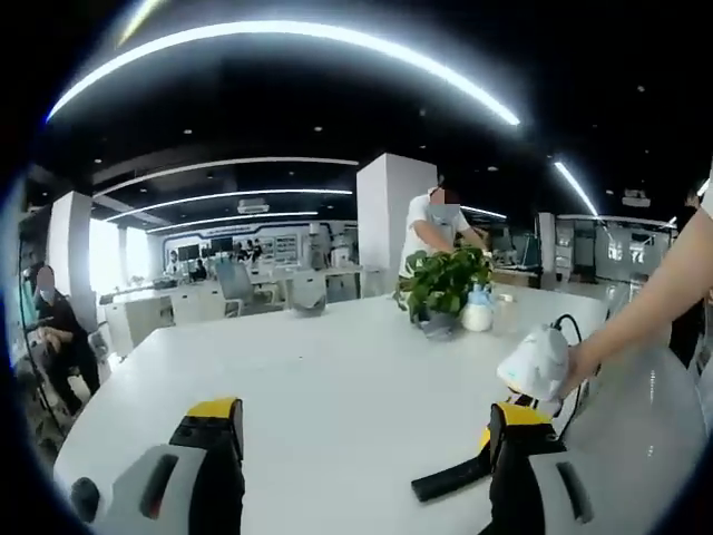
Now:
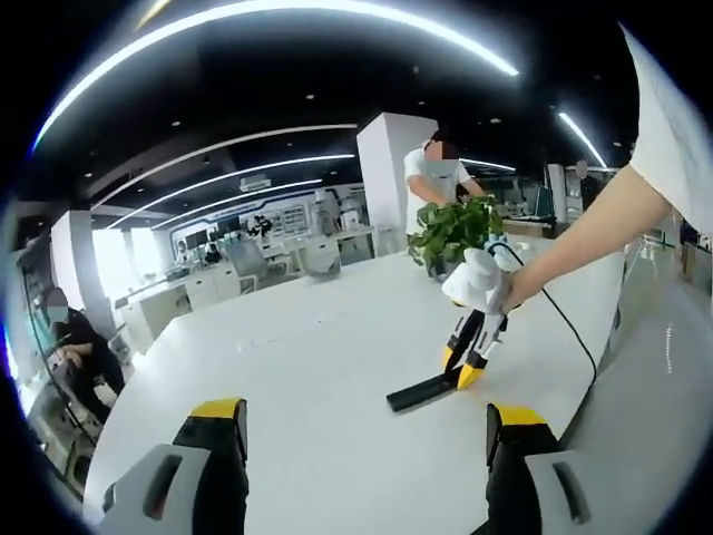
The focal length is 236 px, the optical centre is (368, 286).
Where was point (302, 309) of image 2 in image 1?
[285, 341]
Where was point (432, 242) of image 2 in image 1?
[418, 289]
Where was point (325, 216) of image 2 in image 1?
[317, 250]
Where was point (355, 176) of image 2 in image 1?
[351, 213]
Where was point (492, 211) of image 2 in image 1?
[484, 262]
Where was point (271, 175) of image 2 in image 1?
[269, 201]
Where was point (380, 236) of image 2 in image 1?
[367, 277]
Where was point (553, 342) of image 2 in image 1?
hidden
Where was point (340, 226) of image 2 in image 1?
[329, 262]
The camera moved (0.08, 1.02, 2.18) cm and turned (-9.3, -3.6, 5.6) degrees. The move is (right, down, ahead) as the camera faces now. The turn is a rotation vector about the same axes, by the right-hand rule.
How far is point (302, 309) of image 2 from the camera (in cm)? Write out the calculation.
In image 1: (285, 341)
Lens distortion: small
Without the rotation = (285, 341) rotated by (9.3, 3.6, -5.6) degrees = (307, 308)
Shift in x = 307 - 302 = 5 px, too small to triangulate
Depth ≈ 75.2 cm
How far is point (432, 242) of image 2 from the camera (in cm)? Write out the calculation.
In image 1: (418, 289)
Lens distortion: small
Without the rotation = (418, 289) rotated by (9.3, 3.6, -5.6) degrees = (433, 244)
Shift in y = 244 - 242 = 2 px, too small to triangulate
Depth ≈ 76.7 cm
